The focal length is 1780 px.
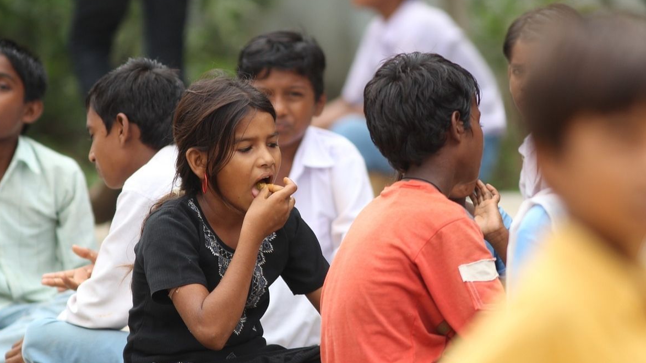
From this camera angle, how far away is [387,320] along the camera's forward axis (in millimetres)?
4125

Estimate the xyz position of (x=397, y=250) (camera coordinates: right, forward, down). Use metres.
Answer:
(0.17, 4.08, 0.16)

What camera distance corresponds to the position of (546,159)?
223 centimetres

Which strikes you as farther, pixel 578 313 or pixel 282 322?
pixel 282 322

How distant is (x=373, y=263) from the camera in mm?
4113

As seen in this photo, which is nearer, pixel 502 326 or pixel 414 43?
pixel 502 326

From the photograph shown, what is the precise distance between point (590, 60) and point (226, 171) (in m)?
2.68

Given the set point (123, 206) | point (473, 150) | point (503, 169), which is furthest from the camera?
point (503, 169)

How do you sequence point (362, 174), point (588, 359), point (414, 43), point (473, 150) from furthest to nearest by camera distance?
point (414, 43) > point (362, 174) > point (473, 150) > point (588, 359)

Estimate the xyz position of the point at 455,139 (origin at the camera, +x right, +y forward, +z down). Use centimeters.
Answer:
(33, 443, -10)

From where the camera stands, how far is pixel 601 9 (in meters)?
2.35

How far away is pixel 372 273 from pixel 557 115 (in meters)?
1.99

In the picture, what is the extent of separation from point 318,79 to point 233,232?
2124 mm

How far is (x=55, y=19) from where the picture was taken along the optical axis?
1521 cm

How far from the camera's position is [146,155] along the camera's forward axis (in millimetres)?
6056

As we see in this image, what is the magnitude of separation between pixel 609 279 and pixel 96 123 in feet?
13.3

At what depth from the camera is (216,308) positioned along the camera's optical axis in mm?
4392

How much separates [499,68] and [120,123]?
33.6 ft

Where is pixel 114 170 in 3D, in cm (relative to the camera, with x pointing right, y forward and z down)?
(-70, 598, -4)

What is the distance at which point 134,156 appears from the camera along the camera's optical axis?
6010mm

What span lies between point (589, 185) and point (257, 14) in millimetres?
14673

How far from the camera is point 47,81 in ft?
25.7

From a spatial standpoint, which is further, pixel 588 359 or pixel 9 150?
pixel 9 150
